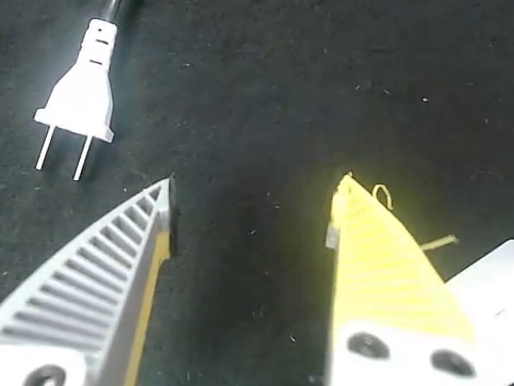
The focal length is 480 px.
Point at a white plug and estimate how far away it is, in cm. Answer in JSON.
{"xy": [78, 108], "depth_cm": 15.3}
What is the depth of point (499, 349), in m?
0.144
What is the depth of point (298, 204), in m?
0.167
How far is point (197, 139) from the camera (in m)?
0.168
